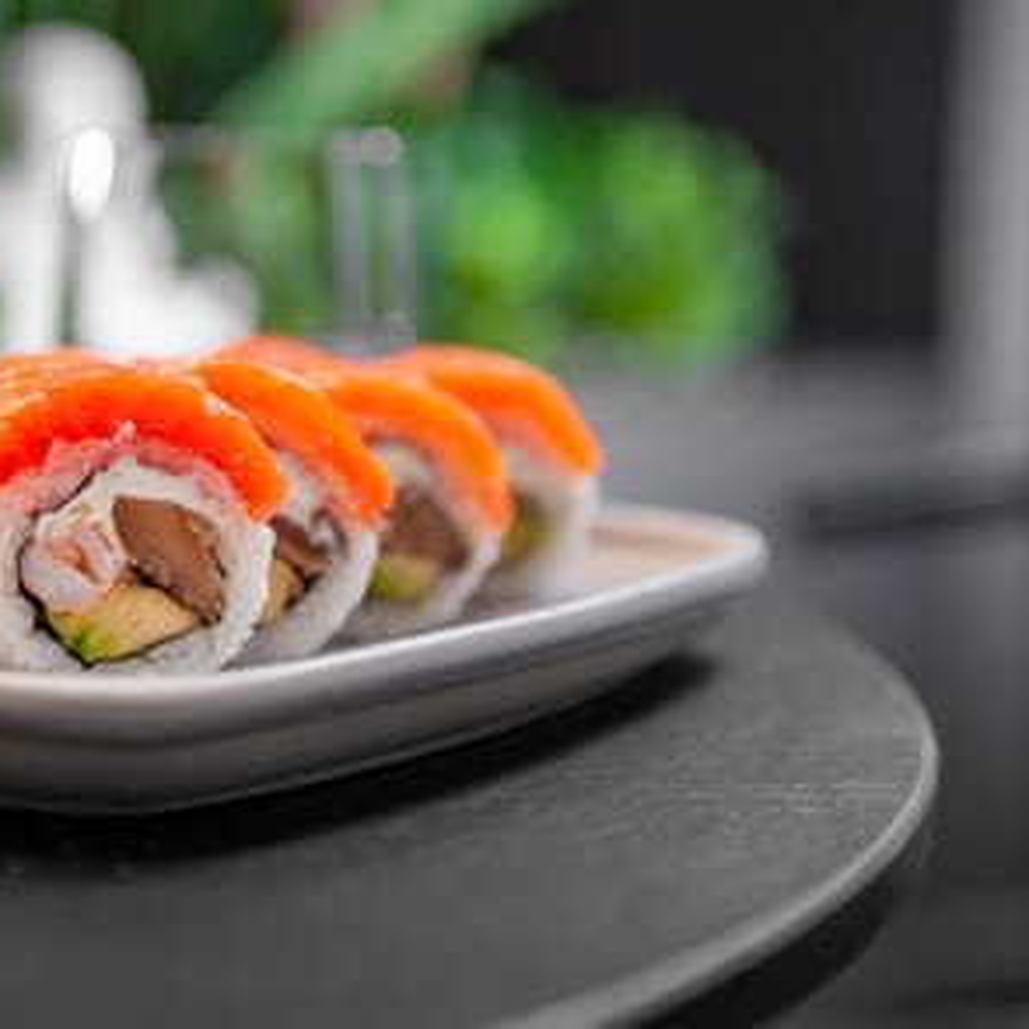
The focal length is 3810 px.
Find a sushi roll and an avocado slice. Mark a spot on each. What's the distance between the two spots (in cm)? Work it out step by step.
Sushi roll: at (106, 519), depth ≈ 54.0 cm
Avocado slice: at (120, 624), depth ≈ 54.1 cm
Gap across the image ≈ 1.5 cm
Depth gap = 54.1 - 54.0 = 0.1 cm
Total distance = √(gap across the image² + depth gap²) = √(1.5² + 0.1²) = 1.5 cm
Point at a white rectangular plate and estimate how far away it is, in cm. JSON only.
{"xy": [47, 726], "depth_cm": 51.1}
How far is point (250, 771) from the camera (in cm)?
52.4
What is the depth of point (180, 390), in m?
0.54
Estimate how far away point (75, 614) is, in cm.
54.1
